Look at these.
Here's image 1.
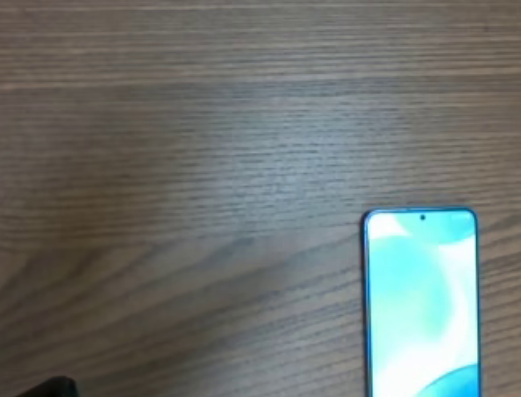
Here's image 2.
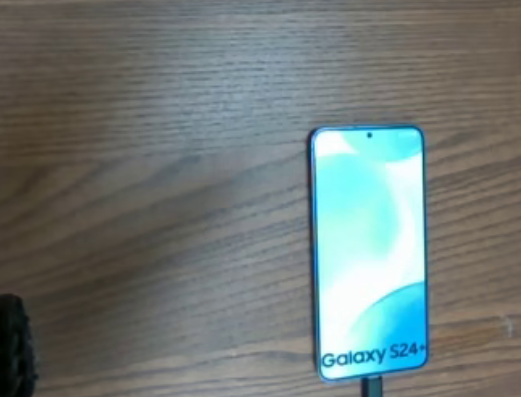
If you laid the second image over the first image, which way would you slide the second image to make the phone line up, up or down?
down

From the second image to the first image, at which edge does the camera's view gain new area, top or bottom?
top

